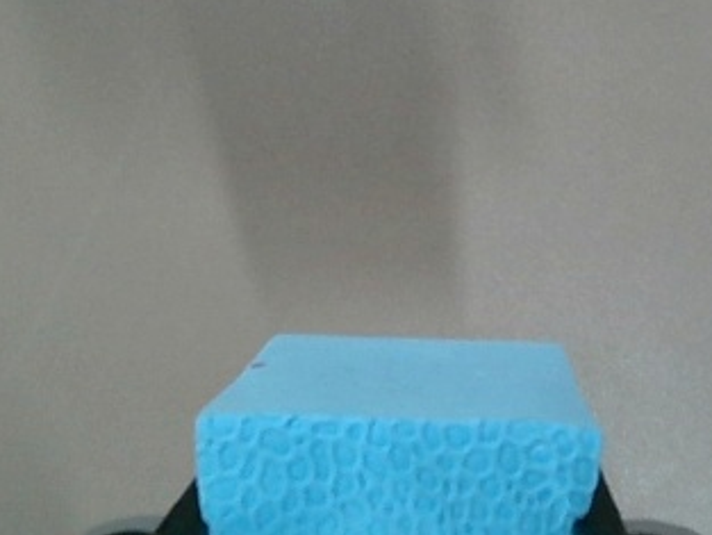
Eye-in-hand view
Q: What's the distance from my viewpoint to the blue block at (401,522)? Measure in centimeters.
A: 12.6
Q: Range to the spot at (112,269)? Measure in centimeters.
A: 29.3
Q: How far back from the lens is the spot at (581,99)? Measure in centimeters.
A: 26.3
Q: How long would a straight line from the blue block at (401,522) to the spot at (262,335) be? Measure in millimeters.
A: 170
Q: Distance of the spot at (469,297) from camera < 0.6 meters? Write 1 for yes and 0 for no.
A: 1
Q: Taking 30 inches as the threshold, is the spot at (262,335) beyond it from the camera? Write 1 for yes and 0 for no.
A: 0
